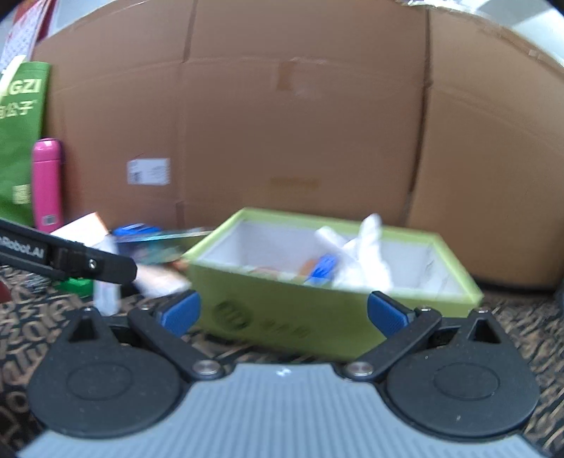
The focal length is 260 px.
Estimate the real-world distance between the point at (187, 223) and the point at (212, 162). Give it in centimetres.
About 10.2 cm

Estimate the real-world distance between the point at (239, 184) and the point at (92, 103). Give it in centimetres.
About 35.2 cm

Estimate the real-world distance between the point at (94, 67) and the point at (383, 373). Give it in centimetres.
About 59.6 cm

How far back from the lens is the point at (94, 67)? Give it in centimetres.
About 32.7 cm

